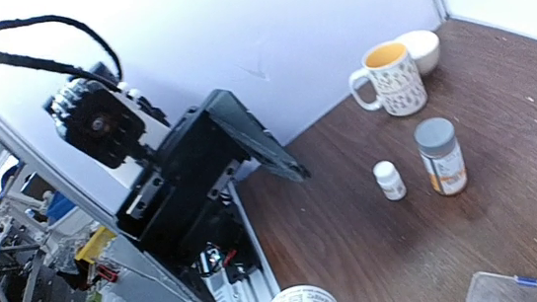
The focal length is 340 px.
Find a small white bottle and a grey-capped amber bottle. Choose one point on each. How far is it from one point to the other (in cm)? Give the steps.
Small white bottle: pixel (388, 180), depth ≈ 47.5 cm
Grey-capped amber bottle: pixel (440, 155), depth ≈ 39.8 cm
Difference in the image plane ≈ 5.9 cm
Depth difference = 47.5 - 39.8 = 7.7 cm
Total distance = √(difference in the image plane² + depth difference²) = √(5.9² + 7.7²) = 9.7 cm
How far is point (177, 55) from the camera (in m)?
0.627
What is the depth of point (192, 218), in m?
0.234
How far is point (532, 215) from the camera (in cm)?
36.4
